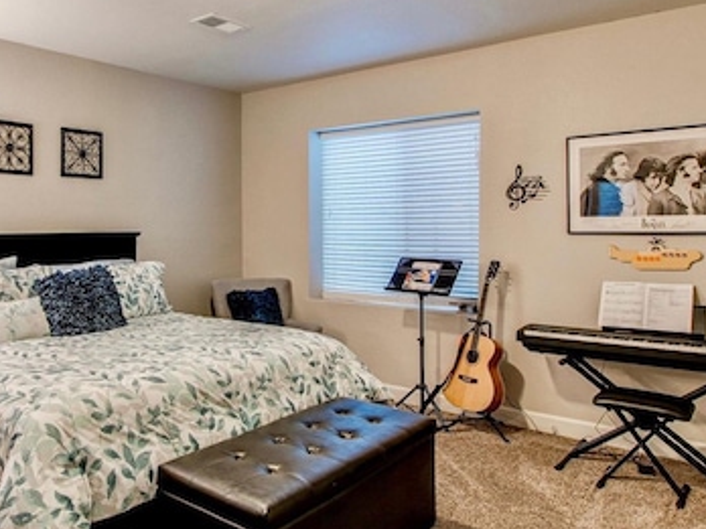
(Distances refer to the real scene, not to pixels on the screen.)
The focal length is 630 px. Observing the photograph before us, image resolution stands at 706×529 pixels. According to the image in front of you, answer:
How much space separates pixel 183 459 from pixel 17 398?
0.63m

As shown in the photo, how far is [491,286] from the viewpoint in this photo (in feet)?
14.8

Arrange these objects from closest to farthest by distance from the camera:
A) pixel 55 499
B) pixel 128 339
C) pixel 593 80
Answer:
1. pixel 55 499
2. pixel 128 339
3. pixel 593 80

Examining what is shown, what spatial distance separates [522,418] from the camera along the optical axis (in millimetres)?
4406

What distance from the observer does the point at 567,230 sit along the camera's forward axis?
4.21 meters

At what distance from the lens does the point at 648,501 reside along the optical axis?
3.34 metres

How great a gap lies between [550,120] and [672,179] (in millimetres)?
774

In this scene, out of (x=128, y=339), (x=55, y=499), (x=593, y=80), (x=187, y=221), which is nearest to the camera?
(x=55, y=499)

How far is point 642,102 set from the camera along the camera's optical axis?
393 cm

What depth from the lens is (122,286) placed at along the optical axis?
382cm

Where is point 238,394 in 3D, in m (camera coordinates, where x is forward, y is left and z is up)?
(2.68, 0.50, -0.56)

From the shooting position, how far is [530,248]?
4.35m

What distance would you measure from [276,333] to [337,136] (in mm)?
2386

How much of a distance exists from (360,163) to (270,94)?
105 cm

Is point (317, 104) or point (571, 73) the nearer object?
point (571, 73)

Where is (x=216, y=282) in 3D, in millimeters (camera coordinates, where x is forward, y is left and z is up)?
(5003, 1128, -148)

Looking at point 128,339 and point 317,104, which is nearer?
point 128,339

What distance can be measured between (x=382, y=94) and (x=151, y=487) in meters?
3.52

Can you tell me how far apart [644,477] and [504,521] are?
1.04 metres

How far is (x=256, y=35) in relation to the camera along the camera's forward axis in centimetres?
386

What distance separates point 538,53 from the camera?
4205 mm

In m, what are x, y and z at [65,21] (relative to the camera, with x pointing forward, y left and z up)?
(3.39, 1.68, 1.43)
